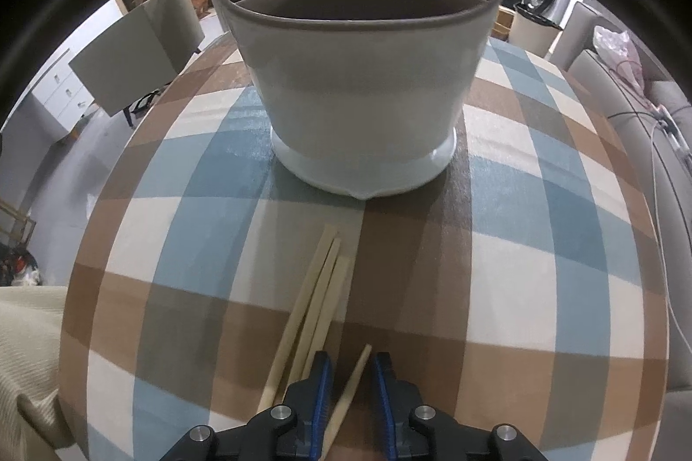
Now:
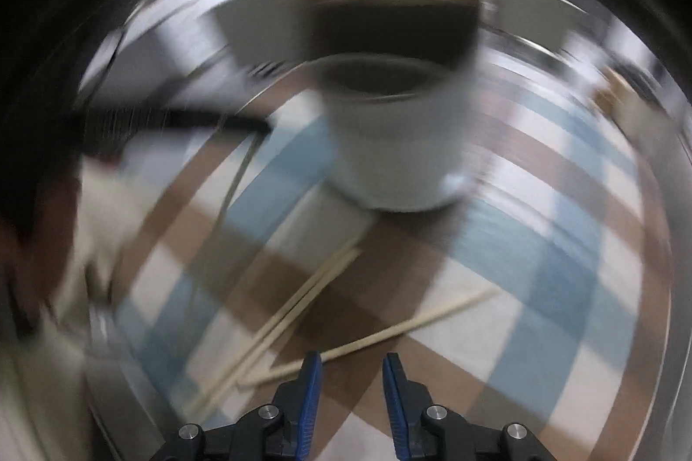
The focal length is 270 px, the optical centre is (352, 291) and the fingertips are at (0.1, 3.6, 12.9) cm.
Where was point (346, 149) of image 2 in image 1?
[298, 127]
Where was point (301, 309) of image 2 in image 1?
[304, 355]
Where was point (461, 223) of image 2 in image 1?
[461, 186]
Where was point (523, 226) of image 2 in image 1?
[518, 170]
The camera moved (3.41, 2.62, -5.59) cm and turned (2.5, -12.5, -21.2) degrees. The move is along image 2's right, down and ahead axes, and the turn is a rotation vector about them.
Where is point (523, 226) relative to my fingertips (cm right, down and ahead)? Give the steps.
Match in image 1: (518, 170)
Lens distortion: too large to triangulate
Depth ~ 17.9 cm
Right of the camera ~ 13.7 cm
Down from the camera ~ -5.2 cm
Offset = (right, down, depth) - fingertips = (13.7, -5.2, 17.9) - (0.1, 3.6, 12.9) = (13.6, -8.8, 5.0) cm
Is that point where the fingertips would close? no
